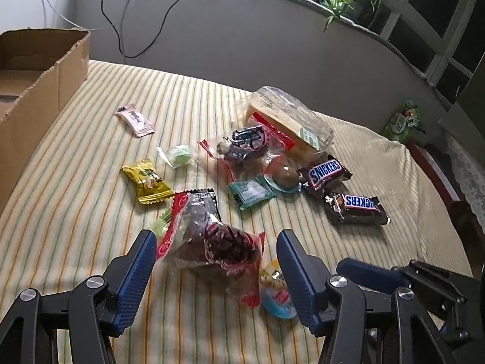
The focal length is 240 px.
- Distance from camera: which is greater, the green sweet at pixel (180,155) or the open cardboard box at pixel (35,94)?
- the green sweet
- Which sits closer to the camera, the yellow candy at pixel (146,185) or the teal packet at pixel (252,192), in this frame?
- the yellow candy
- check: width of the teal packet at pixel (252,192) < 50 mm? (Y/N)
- Y
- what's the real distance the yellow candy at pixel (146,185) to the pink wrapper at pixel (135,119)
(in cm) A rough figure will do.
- about 9 cm
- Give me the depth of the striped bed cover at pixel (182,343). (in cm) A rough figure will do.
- about 11 cm
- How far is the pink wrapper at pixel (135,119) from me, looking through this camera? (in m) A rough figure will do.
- about 0.23 m
